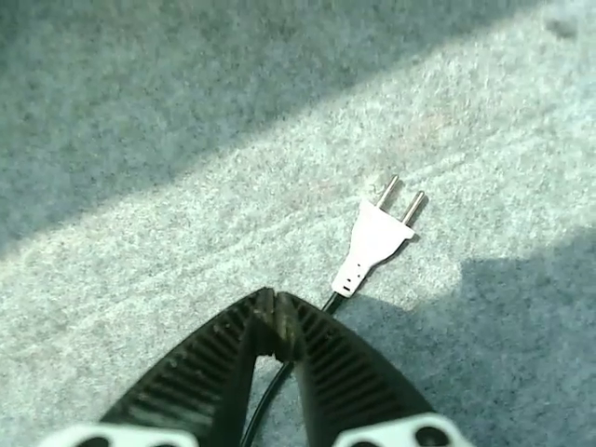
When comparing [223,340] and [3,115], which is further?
[3,115]

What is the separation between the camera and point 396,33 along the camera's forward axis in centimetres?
16.8

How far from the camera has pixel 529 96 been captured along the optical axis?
174mm

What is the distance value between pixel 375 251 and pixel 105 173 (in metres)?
0.112

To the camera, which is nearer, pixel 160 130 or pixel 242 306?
pixel 242 306

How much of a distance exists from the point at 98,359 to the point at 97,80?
0.113 metres

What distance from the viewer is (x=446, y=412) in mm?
190

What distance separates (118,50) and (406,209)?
13.0 centimetres

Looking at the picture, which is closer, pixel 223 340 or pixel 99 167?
pixel 223 340

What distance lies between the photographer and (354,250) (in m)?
0.173

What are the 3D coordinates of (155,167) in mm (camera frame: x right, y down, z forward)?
(-61, -23, 168)

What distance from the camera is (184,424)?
0.075 m

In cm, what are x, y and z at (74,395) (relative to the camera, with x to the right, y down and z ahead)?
(-9.9, 7.2, 17.7)

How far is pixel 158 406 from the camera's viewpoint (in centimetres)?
7.7

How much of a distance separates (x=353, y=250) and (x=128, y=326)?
0.324 ft

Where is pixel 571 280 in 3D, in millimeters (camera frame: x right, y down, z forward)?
(116, 25, 186)

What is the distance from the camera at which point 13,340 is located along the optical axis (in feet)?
0.565

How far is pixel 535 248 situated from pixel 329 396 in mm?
138

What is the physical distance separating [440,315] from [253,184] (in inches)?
3.88

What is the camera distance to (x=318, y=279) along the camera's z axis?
17.8cm

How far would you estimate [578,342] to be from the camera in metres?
0.190
